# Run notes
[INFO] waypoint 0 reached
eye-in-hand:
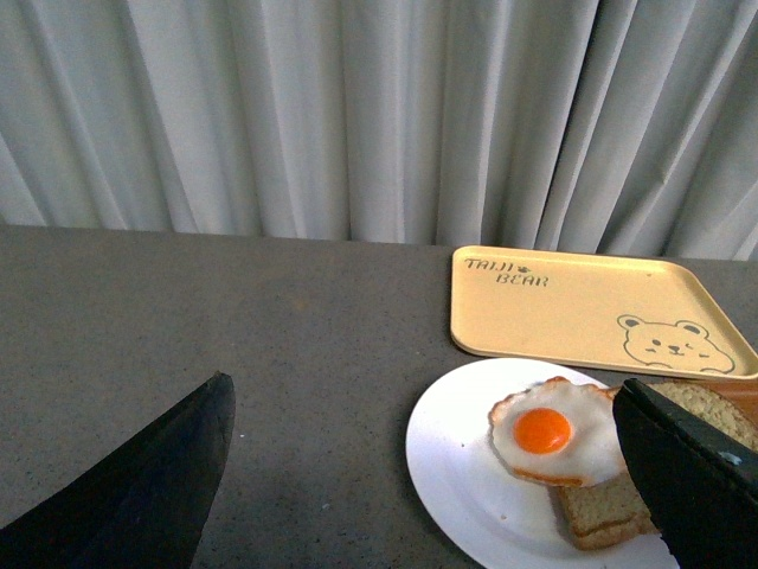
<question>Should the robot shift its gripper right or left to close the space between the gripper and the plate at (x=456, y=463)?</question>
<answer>right</answer>
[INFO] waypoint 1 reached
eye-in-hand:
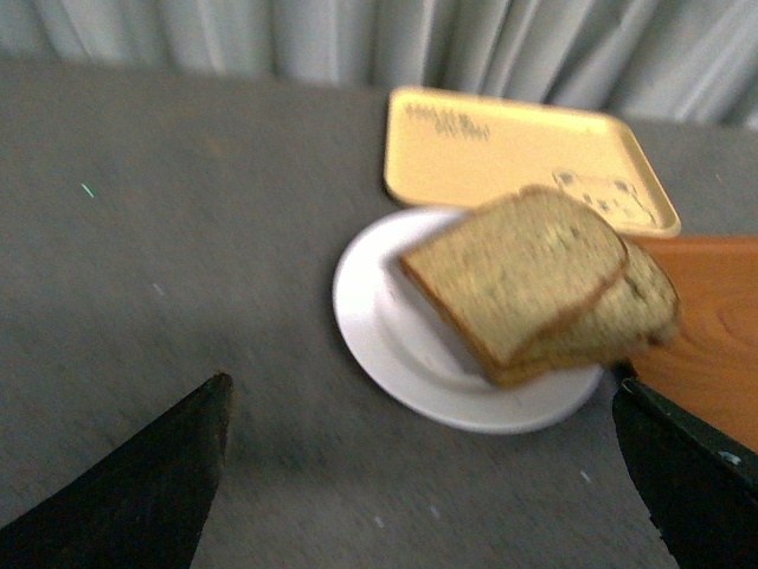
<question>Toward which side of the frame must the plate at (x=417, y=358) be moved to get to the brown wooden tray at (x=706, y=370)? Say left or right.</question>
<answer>right</answer>
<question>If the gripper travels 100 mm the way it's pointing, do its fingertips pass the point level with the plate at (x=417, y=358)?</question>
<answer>no</answer>
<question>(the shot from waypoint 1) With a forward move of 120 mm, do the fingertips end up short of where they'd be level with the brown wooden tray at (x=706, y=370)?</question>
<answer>yes</answer>
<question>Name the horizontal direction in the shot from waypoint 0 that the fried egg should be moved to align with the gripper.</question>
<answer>left</answer>
